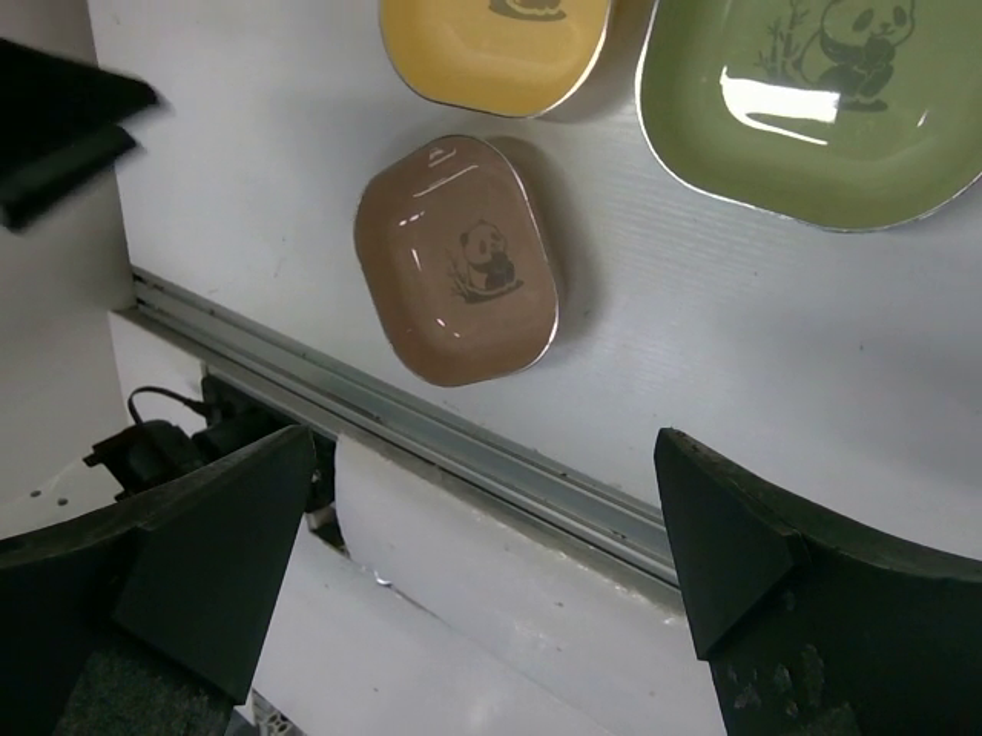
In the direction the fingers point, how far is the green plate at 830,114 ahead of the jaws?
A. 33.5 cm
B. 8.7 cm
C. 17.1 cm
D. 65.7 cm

C

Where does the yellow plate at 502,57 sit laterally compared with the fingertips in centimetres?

Right 0.3 cm

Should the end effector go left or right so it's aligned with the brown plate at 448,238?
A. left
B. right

A

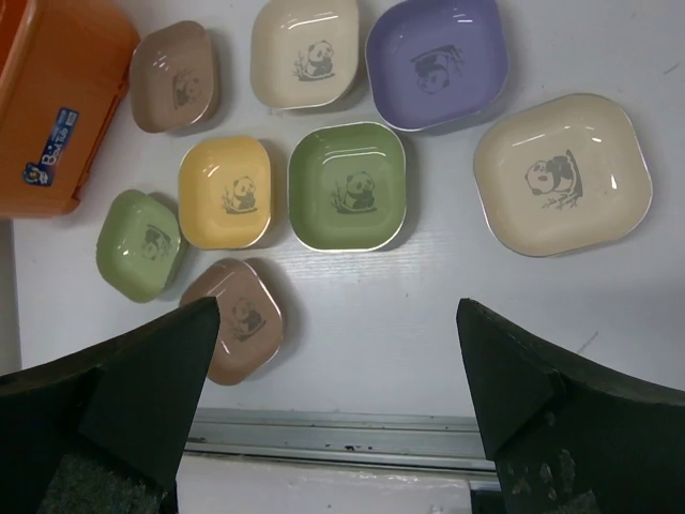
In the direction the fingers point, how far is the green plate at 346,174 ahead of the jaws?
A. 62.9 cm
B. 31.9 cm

B

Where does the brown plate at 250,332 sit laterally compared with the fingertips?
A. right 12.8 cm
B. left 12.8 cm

B

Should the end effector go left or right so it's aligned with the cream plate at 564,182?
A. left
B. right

B

